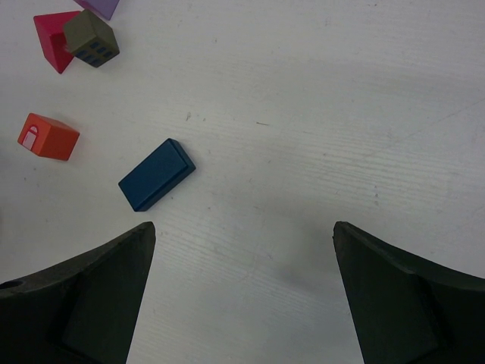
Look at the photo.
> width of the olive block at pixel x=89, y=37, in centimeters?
4.0 centimeters, roughly.
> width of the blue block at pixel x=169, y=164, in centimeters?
3.1 centimeters, roughly.
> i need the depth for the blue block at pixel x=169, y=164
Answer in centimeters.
About 22.7 centimeters from the camera.
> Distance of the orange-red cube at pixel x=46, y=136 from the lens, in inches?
Around 9.7 inches.
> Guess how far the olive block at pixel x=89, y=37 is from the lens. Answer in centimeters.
Depth: 24.0 centimeters.
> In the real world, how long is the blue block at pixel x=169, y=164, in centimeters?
Roughly 6.0 centimeters.
